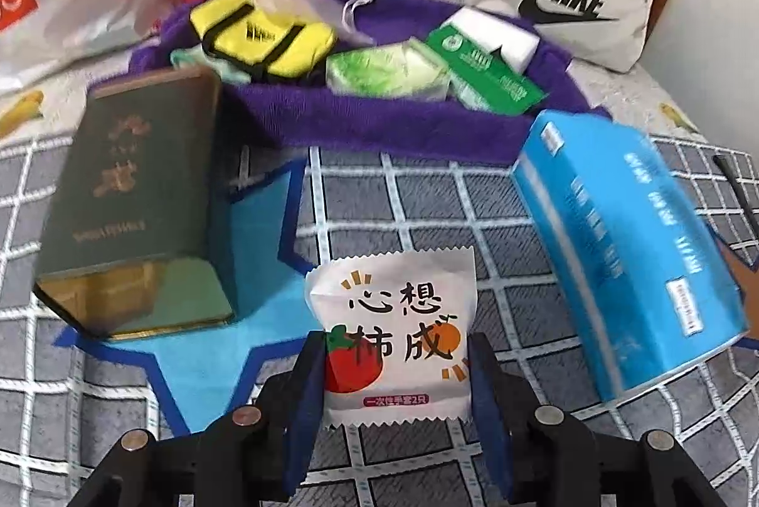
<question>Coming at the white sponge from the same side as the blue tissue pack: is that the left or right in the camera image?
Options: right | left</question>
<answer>right</answer>
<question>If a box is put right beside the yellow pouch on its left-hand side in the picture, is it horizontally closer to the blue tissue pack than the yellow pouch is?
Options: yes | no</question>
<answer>no</answer>
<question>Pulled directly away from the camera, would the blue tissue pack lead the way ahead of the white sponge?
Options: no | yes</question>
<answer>no</answer>
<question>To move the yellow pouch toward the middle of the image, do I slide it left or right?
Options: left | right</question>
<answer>right</answer>
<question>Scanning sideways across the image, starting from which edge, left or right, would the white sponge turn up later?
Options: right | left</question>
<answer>left</answer>
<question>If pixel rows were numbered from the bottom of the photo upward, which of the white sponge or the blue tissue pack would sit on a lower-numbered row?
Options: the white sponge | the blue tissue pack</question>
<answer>the blue tissue pack</answer>
